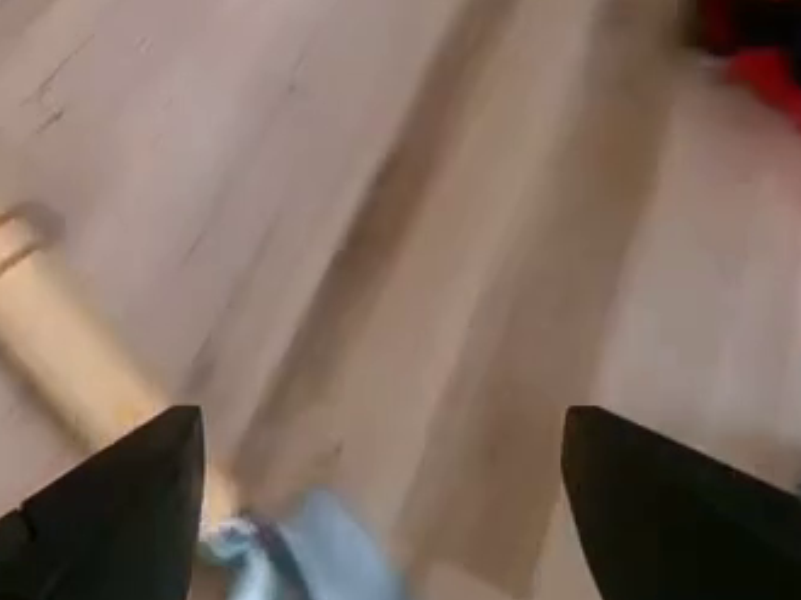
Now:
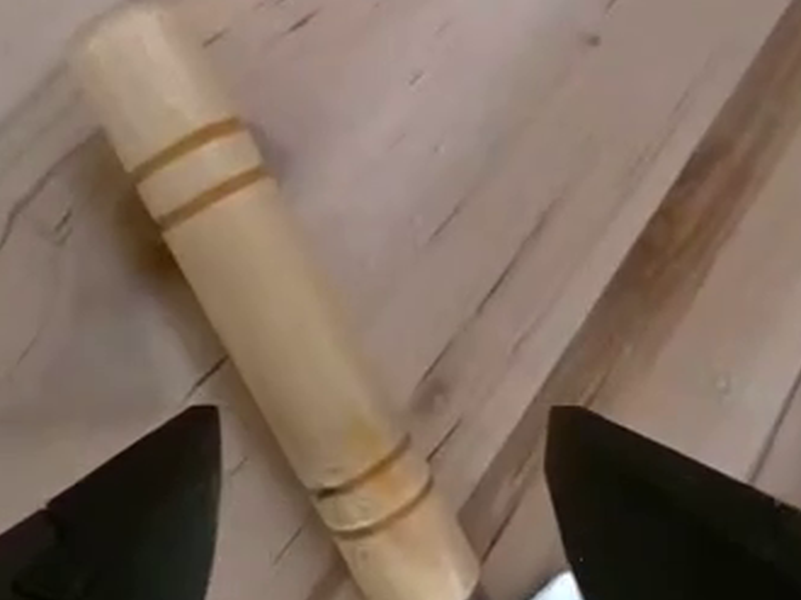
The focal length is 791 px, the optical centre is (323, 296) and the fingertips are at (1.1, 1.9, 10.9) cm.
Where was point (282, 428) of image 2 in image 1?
[81, 428]
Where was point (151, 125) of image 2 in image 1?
out of view
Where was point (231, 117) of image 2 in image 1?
[2, 213]
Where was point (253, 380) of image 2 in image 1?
[53, 395]
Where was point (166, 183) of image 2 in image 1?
out of view
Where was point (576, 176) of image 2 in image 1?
[291, 194]
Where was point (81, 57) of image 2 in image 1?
out of view
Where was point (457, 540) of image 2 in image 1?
[227, 473]
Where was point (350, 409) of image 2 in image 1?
[125, 405]
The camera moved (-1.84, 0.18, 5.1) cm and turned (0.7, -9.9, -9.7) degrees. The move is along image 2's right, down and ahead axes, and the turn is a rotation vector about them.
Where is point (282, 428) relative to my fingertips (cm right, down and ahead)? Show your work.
In image 1: (81, 428)
Lens distortion: small
Corrected for the turn = (81, 428) rotated by (-0.7, 9.9, 9.7) degrees = (205, 403)
Disparity in x = 205 - 282 = -77 px
Pixels from centre = 205 - 323 = -118 px
Depth = (focal length × move right - pixels from centre × move ahead) / disparity = (791 × (-1.84) - (-118) × 5.1) / (-77) = (-1455.44 - (-601.8)) / (-77) = -853.64 / (-77) = 11.1 cm
Right of the camera = (x - centre x) × depth / focal length = (282 - 323) × 11.1 / 791 = -0.6 cm
Down from the camera = (y - centre y) × depth / focal length = (428 - 296) × 11.1 / 791 = 1.9 cm
From the fingertips = (right, down, depth) - fingertips = (-0.6, 1.9, 11.1) - (1.1, 1.9, 10.9) = (-1.7, 0.0, 0.2) cm
Between the fingers? yes
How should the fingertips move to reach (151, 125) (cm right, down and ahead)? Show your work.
In image 1: out of view, so can't triangulate
Depth ≈ 10.4 cm
Right of the camera = (x - centre x) × depth / focal length = (151 - 323) × 10.4 / 791 = -2.3 cm
Down from the camera = (y - centre y) × depth / focal length = (125 - 296) × 10.4 / 791 = -2.2 cm
From the fingertips = (right, down, depth) - fingertips = (-2.3, -2.2, 10.4) - (1.1, 1.9, 10.9) = (-3.4, -4.1, -0.5) cm
Between the fingers? no
